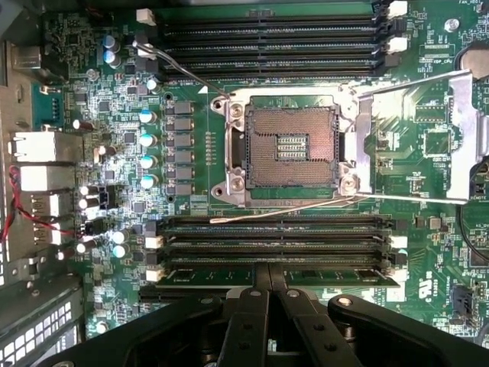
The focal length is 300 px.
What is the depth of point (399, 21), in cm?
16.9
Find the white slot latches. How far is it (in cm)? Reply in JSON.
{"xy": [396, 270], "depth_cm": 17.8}
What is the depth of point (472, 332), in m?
0.196
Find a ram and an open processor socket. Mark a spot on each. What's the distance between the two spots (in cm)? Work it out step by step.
Ram: at (337, 276), depth ≈ 17.8 cm
Open processor socket: at (290, 145), depth ≈ 19.3 cm
Offset across the image ≈ 8.3 cm
Depth offset = 19.3 − 17.8 = 1.5 cm
Straight-line distance = √(offset across the image² + depth offset²) = √(8.3² + 1.5²) = 8.4 cm
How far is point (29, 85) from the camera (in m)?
0.185
